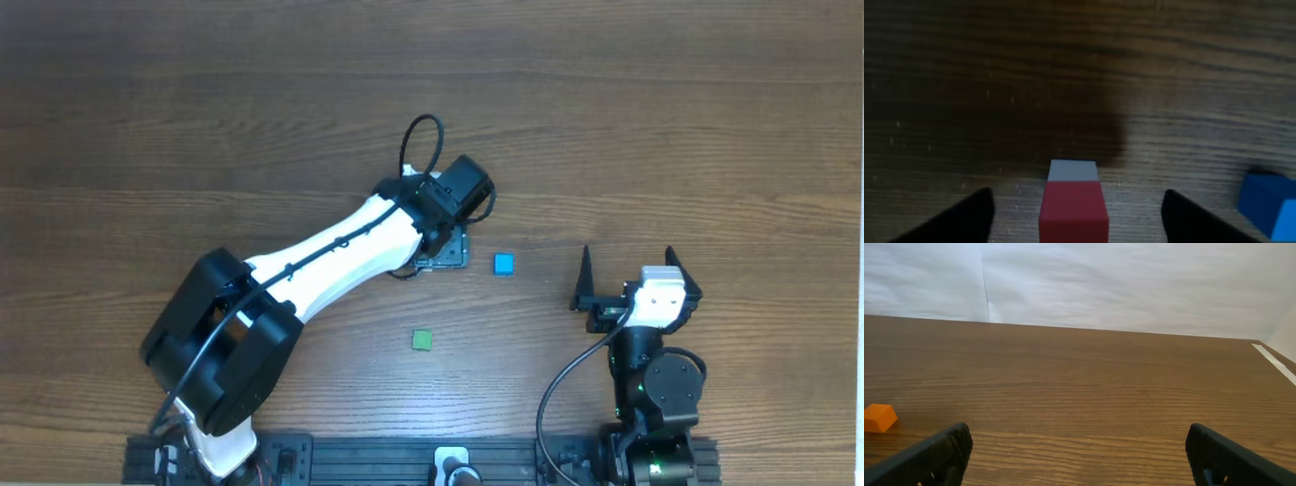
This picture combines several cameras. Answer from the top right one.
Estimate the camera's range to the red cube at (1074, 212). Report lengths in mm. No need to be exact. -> 81 mm
